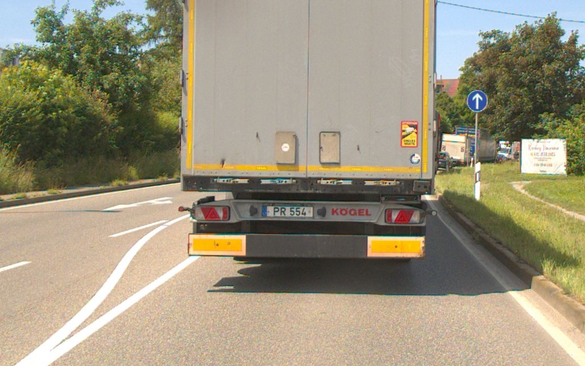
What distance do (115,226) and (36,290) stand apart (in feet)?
21.7

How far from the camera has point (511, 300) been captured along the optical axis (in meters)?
8.66

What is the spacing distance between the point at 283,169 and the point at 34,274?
3506 mm

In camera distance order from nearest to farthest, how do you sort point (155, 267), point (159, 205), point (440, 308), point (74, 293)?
point (440, 308)
point (74, 293)
point (155, 267)
point (159, 205)

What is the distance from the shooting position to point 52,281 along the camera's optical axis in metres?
9.95

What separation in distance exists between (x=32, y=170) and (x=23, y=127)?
3.72 ft

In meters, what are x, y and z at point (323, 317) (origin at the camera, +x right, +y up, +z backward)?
(0.28, -1.16, -8.11)

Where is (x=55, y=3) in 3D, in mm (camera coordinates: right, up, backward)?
(-8531, 6175, -32587)

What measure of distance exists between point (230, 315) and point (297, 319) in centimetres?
69

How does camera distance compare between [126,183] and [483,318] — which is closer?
[483,318]

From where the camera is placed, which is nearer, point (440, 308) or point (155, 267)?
point (440, 308)

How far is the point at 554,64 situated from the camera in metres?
48.4

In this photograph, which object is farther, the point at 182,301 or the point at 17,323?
the point at 182,301

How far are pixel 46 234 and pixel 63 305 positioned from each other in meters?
6.27

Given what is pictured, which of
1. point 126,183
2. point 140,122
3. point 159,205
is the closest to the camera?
point 159,205

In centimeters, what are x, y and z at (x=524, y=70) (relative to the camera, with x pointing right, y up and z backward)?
(1328, 613, -5006)

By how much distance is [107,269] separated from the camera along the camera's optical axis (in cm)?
1088

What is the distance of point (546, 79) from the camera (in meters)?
49.8

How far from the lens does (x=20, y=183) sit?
77.2ft

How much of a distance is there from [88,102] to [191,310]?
21356 mm

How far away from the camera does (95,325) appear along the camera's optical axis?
24.8ft

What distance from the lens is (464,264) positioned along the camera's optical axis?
11391mm

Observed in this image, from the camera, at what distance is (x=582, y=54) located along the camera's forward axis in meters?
50.1
